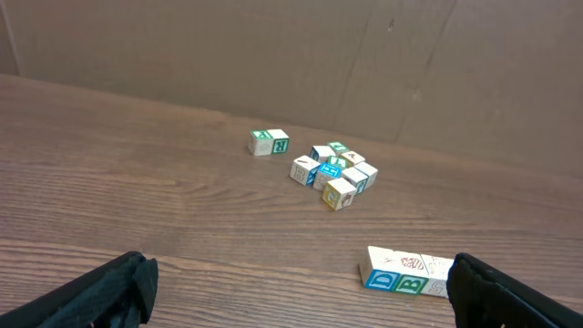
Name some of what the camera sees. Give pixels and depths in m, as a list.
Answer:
- brown wall (301,55): 0.565 m

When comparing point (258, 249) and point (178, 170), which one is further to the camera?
point (178, 170)

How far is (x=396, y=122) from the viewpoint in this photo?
640 mm

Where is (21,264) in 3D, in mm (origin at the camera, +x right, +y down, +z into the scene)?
(-228, 84, 246)

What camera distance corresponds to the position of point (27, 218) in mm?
287

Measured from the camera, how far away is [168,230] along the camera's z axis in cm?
31.1

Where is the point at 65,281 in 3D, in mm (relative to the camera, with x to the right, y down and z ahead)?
(-188, 97, 242)

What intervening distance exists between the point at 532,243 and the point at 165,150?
1.844ft

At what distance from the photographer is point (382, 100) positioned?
0.614 meters

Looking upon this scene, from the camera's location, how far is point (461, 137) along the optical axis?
26.11 inches

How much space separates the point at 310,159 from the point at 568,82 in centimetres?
58.7

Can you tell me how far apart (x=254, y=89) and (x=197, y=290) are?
0.431 metres

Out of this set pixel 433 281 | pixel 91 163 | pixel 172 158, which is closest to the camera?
pixel 433 281

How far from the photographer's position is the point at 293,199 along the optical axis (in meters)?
0.404

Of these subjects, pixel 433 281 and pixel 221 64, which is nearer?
pixel 433 281

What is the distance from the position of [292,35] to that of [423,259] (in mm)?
436

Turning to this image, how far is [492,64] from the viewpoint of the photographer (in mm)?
580

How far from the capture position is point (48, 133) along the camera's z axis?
1.362 ft
